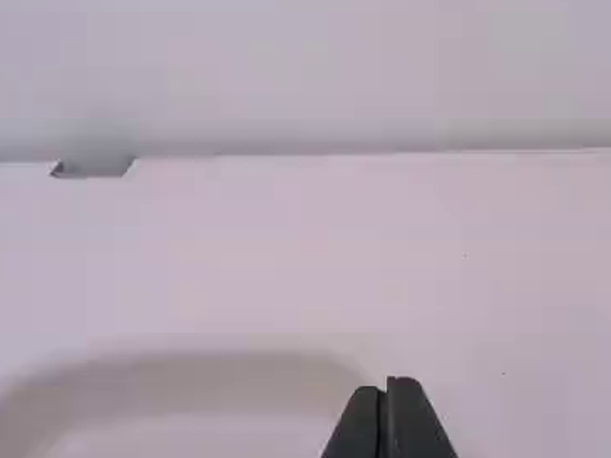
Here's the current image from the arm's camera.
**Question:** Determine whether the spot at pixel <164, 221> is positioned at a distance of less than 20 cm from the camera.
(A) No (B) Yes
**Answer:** A

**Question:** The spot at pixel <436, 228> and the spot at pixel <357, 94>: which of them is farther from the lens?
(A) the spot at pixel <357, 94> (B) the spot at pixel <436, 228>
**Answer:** A

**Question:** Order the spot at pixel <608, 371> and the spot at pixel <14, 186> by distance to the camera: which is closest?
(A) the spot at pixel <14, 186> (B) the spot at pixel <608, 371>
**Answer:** B

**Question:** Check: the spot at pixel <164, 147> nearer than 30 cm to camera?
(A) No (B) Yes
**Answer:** A

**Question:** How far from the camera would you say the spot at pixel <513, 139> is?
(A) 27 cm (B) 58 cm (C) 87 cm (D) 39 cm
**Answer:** B

